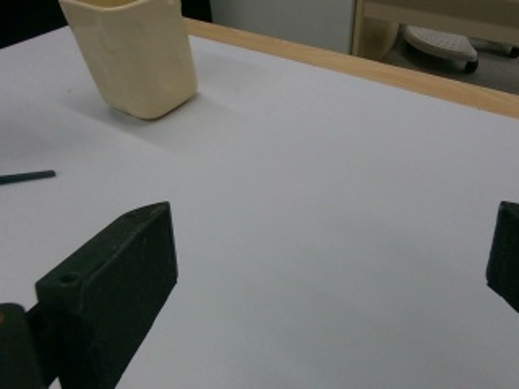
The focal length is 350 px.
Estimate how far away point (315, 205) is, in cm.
27.2
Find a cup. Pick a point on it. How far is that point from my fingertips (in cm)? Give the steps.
Where the fingertips would meet: pixel (327, 214), depth ≈ 11.2 cm
Cup: pixel (128, 31), depth ≈ 29.1 cm
Forward = object depth - fingertip depth = 29.1 - 11.2 = 17.9 cm
Right of the fingertips ≈ -15.0 cm
Down from the fingertips ≈ -14.2 cm
Distance = √(forward² + right² + down²) = √(17.9² + (-15.0)² + (-14.2)²) = 27.3 cm
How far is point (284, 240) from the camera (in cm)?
24.8
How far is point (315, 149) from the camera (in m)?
0.321
